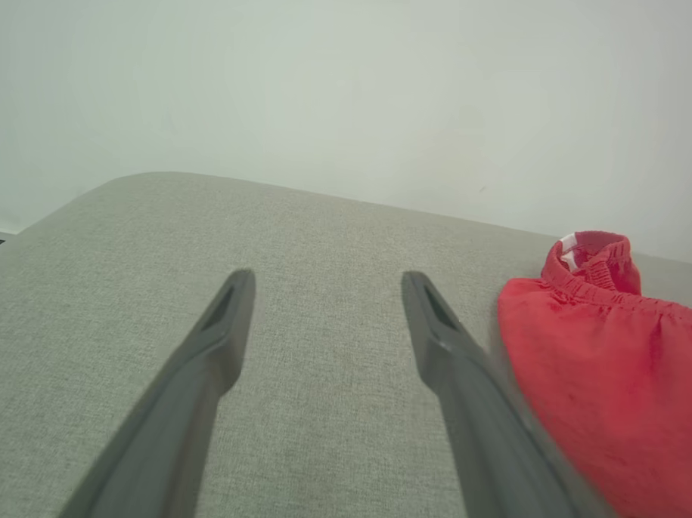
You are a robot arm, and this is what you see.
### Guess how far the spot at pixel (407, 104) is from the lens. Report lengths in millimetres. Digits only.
640

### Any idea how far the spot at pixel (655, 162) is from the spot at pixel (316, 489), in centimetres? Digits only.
82.8

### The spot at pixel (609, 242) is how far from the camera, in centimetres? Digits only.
33.1

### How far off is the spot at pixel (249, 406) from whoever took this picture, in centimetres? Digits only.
20.9

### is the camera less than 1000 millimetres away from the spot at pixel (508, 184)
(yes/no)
Yes.

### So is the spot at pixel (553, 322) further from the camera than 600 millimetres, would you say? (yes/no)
No.

